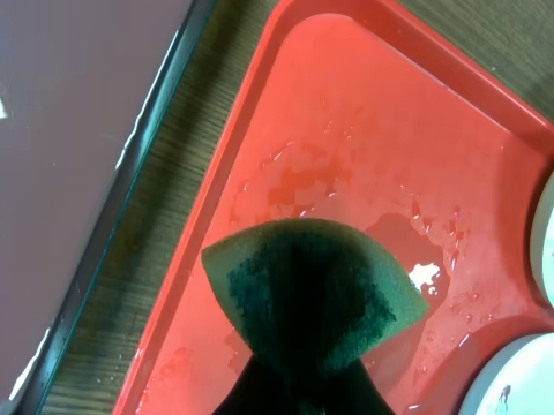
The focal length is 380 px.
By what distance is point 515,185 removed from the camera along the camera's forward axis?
0.866 feet

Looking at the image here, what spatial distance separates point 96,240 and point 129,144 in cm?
4.7

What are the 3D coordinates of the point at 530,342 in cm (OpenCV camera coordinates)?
(20.6, 11.1, 28.6)

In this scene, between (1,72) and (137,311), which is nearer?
(1,72)

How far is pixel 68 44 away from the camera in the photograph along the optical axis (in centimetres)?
16.5

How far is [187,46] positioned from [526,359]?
341 millimetres

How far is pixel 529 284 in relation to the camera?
0.29 metres

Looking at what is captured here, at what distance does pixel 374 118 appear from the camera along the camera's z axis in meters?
0.22

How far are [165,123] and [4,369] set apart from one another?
0.428ft

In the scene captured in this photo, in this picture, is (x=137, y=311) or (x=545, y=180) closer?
(x=137, y=311)

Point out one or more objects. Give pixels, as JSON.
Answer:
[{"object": "green sponge", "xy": [312, 288]}]

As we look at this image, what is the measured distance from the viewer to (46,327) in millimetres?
177

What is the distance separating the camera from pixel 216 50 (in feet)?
0.61

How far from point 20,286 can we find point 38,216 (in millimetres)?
32

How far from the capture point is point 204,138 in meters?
0.19

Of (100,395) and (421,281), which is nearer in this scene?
(100,395)

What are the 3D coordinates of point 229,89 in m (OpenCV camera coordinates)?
(-0.024, -0.059, 0.190)

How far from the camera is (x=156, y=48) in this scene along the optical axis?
17.5cm
